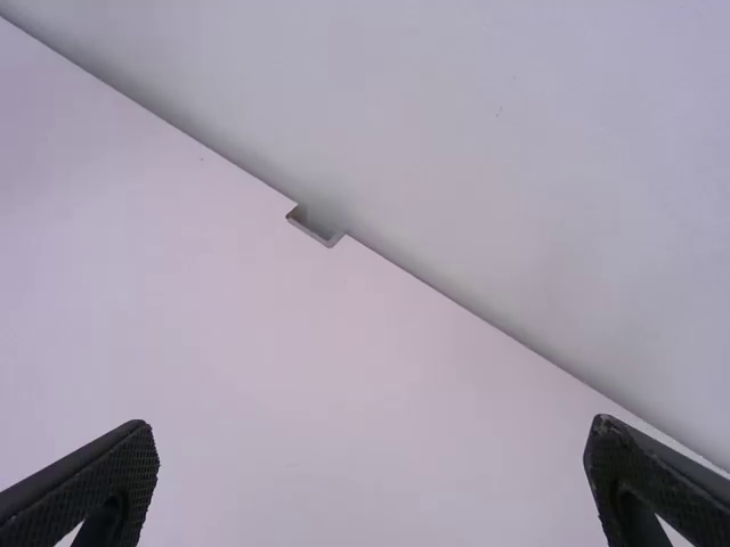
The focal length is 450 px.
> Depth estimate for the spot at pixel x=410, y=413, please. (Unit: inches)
About 15.7 in.
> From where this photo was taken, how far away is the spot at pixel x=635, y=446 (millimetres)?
About 76 mm.
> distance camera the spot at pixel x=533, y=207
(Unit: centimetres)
About 39.7 cm.
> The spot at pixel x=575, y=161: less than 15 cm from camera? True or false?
False.
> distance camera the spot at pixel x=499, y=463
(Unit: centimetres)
About 39.3 cm.
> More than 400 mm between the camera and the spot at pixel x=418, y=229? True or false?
True.
